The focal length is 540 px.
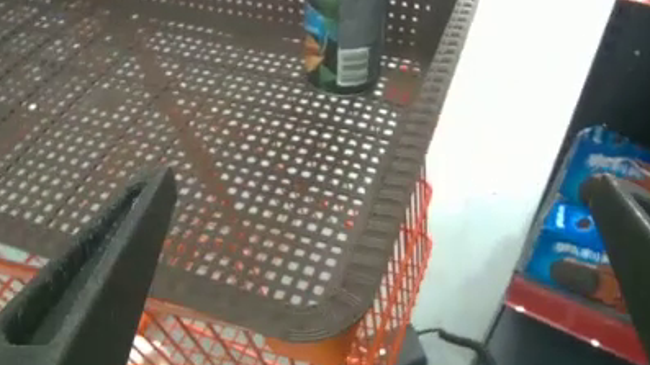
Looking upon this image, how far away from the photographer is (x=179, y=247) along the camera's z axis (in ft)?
1.205

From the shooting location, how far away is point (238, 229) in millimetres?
370

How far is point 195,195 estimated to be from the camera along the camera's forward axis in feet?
1.299

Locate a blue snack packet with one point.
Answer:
[570, 254]

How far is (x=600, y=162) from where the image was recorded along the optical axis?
67.1 centimetres

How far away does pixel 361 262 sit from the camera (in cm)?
26.9
